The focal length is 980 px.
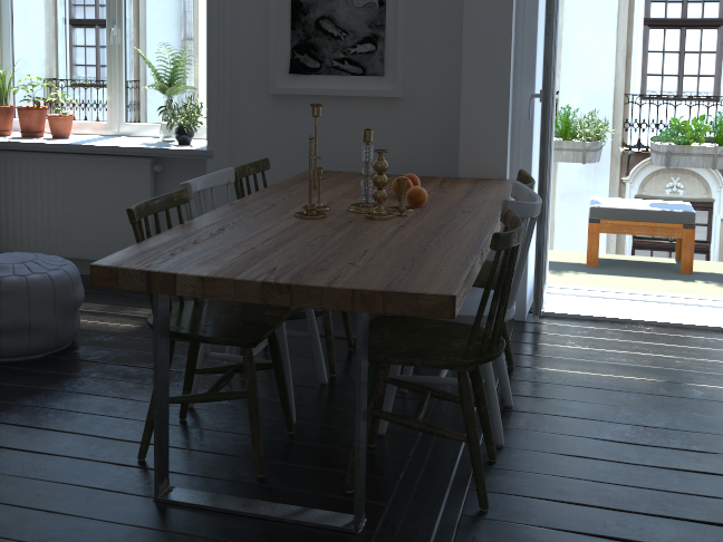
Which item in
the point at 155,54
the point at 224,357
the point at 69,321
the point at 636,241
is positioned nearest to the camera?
the point at 224,357

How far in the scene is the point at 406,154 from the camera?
4.89 m

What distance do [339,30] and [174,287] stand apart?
8.30 ft

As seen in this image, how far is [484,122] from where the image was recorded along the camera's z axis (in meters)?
4.57

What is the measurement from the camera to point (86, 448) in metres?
3.26

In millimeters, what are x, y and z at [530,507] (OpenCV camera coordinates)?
(486, 681, 2992)

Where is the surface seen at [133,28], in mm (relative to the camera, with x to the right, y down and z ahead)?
(-1335, -1418, 5576)

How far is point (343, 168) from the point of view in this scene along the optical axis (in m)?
4.98

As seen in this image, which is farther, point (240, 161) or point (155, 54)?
point (155, 54)

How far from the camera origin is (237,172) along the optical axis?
13.1 ft

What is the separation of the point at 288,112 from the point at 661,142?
8.09ft

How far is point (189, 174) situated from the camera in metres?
5.29

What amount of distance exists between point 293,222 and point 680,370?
1847mm

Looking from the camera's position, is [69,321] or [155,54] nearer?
[69,321]

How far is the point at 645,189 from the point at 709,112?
121 cm

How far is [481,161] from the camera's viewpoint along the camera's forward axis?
4614 mm

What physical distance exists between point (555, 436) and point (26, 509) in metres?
1.76

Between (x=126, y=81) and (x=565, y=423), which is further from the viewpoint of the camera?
(x=126, y=81)

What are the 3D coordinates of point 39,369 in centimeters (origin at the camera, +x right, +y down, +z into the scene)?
(-131, 40, 399)

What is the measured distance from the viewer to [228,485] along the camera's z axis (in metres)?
3.04

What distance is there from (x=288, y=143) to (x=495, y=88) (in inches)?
44.2

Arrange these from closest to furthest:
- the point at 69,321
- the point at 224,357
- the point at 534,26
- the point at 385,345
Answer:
the point at 385,345
the point at 224,357
the point at 69,321
the point at 534,26

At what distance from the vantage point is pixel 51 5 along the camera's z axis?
5658 mm
